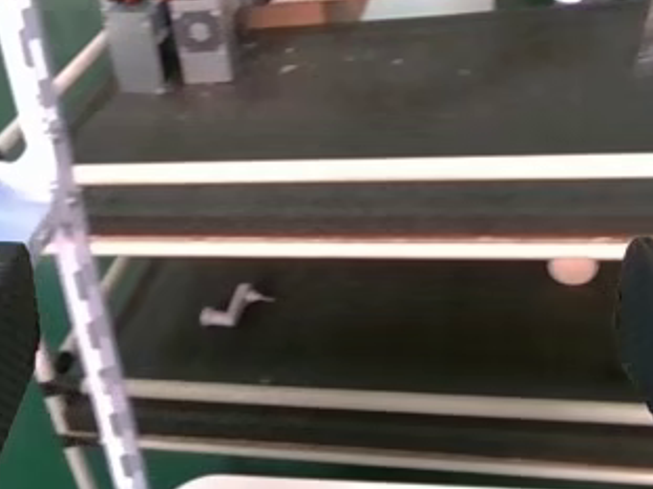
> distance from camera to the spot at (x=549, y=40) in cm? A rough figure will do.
Roughly 149 cm.
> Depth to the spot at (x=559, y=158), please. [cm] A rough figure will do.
Roughly 107 cm.
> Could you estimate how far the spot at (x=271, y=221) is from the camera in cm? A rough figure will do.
Roughly 118 cm.
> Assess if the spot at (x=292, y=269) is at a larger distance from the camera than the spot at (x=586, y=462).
Yes.
